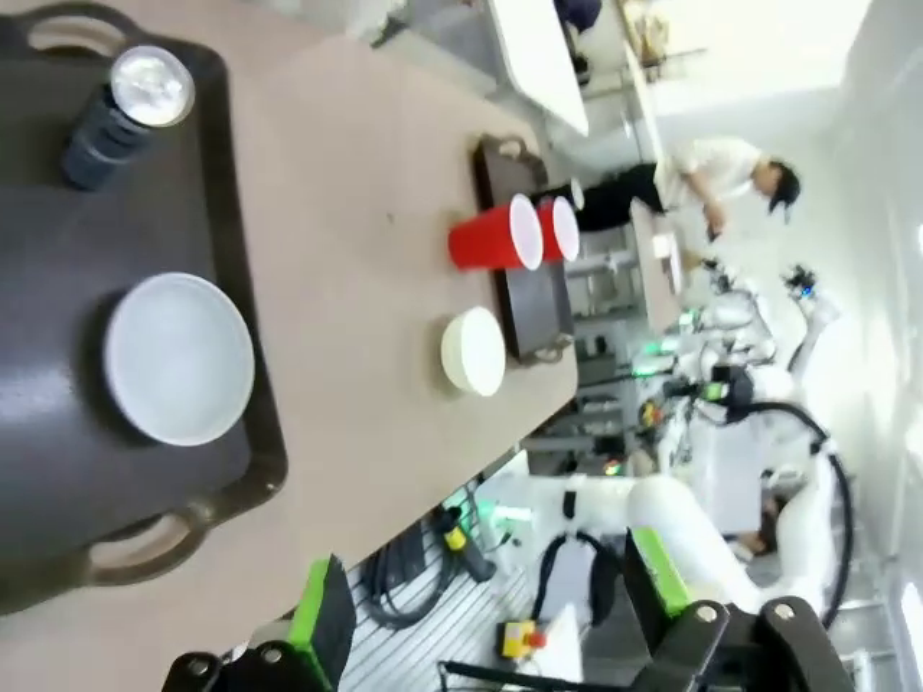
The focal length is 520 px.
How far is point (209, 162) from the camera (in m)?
0.385
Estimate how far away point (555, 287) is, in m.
1.052
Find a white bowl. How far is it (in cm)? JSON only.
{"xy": [178, 353], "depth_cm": 35.2}
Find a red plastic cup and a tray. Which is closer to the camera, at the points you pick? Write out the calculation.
Red plastic cup: at (501, 238), depth ≈ 69.1 cm
Tray: at (84, 482), depth ≈ 28.7 cm
Compare the depths: 28.7 < 69.1
Answer: tray
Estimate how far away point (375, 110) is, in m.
0.606
